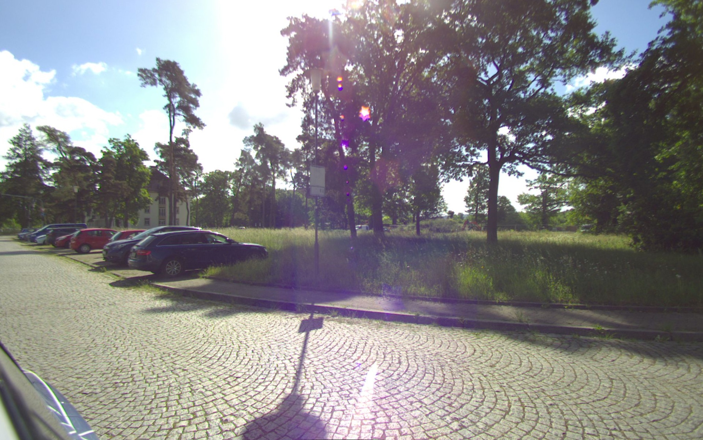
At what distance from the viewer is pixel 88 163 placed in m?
59.3

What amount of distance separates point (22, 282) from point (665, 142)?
2112 centimetres

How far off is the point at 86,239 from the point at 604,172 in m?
29.9

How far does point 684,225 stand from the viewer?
17443mm

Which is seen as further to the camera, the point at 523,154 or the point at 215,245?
the point at 523,154

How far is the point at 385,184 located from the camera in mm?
37238

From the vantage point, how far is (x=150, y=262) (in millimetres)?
11040

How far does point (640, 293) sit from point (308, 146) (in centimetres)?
6740

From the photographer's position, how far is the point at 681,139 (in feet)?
41.5

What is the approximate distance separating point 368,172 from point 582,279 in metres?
37.2

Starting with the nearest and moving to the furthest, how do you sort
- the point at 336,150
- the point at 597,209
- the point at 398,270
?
the point at 398,270, the point at 336,150, the point at 597,209

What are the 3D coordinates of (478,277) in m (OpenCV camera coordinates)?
(2.94, 1.26, 8.10)

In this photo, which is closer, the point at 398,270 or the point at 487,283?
the point at 487,283

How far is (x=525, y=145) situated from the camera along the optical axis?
22129 mm

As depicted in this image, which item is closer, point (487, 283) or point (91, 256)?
point (487, 283)

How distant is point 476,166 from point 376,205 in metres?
18.0

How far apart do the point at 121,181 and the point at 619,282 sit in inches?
3093

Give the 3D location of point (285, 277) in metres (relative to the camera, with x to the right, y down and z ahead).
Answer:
(-1.56, 1.46, 9.43)

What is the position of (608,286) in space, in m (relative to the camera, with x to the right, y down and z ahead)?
(5.50, 1.38, 7.64)

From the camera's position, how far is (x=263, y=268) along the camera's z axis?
10.6 m

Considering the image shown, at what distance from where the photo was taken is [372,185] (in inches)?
1408

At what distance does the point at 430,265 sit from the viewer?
31.2ft

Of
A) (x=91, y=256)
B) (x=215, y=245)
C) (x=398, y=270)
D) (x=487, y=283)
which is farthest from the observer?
(x=91, y=256)
